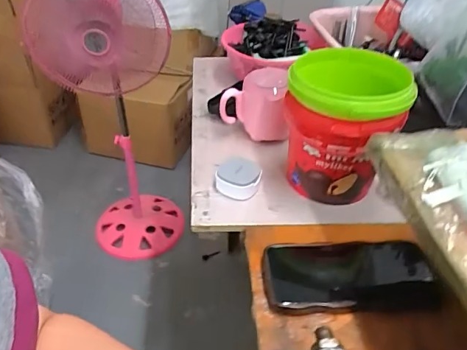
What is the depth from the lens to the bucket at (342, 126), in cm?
51.2
